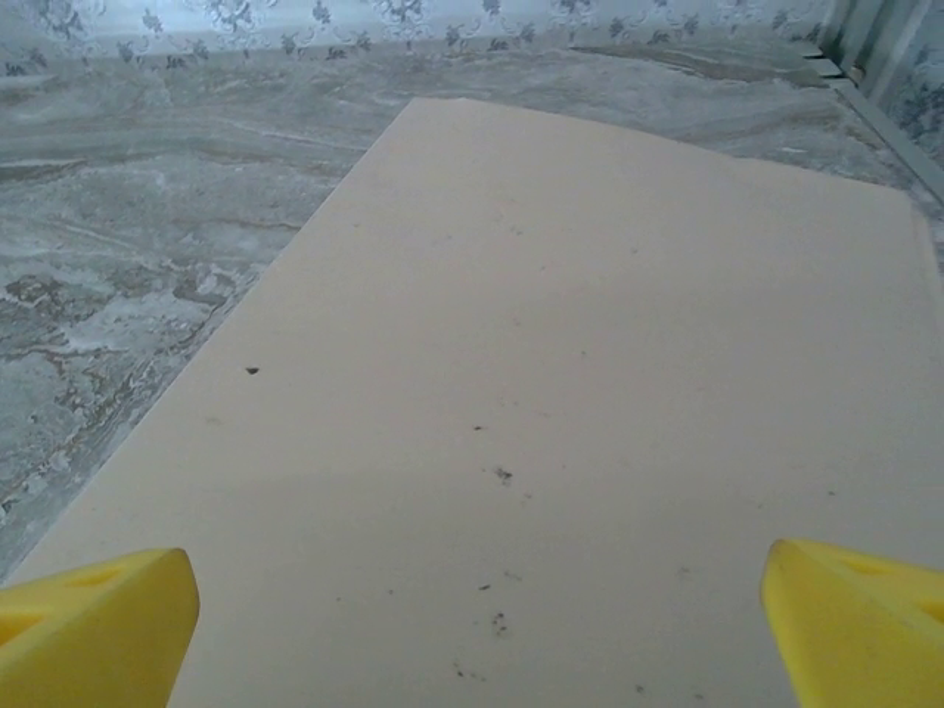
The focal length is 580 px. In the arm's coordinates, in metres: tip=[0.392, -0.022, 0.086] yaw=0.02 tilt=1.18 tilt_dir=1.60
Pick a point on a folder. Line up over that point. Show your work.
Folder: pixel (590, 339)
Spot straight below the gripper: (488, 661)
Gap right in the picture ≈ 0.038 m
Gap up in the picture ≈ 0.100 m
Picture right, in the arm's axes = (cos(yaw), sin(yaw)) = (cos(0.02), sin(0.02)) = (1.000, 0.020)
Picture up, in the arm's axes = (-sin(yaw), cos(yaw)) = (-0.020, 1.000)
Move = gap right × picture right + gap up × picture up = 0.038 × (1.000, 0.020) + 0.100 × (-0.020, 1.000) = (0.036, 0.101) m
New position = tip + move = (0.392, -0.022) + (0.036, 0.101) = (0.428, 0.079) m
Length of the move = √(0.036² + 0.101²) = 0.107 m
Lined up before the move (within 0.02 m)? 0.107 ≥ 0.02, so no
